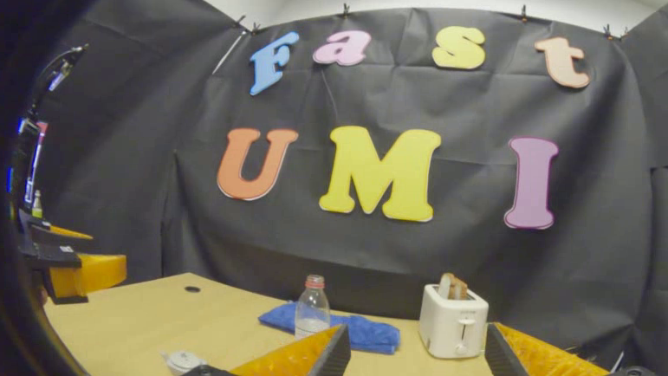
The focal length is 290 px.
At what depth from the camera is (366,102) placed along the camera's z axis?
0.97m

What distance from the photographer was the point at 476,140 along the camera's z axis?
2.498 feet

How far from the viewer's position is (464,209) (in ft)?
2.35

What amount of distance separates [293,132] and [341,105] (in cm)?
22.1

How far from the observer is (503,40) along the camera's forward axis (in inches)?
32.87

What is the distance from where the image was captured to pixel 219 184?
3.785 ft

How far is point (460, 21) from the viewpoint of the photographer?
3.076 ft

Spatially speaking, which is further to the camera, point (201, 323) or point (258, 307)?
point (258, 307)

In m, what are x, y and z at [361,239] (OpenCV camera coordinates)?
(0.081, 0.176, 0.837)

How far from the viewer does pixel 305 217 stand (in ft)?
3.08

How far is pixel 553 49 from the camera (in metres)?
0.71

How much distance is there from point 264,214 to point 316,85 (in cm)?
61.6

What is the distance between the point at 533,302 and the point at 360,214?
0.60 meters

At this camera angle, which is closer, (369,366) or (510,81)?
(369,366)

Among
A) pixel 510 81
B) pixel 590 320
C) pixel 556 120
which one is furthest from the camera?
pixel 510 81

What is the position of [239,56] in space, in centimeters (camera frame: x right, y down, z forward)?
(-64.7, -88.8, 147.9)

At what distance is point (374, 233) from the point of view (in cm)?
82.4

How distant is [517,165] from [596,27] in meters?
1.04

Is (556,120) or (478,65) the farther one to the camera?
(478,65)

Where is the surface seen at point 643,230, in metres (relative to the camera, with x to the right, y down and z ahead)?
(0.797, 0.118, 0.388)

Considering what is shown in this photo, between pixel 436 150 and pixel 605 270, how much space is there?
0.65 meters

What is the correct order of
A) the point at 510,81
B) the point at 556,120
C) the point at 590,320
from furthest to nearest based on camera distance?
1. the point at 510,81
2. the point at 556,120
3. the point at 590,320

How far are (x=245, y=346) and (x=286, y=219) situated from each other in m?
0.52
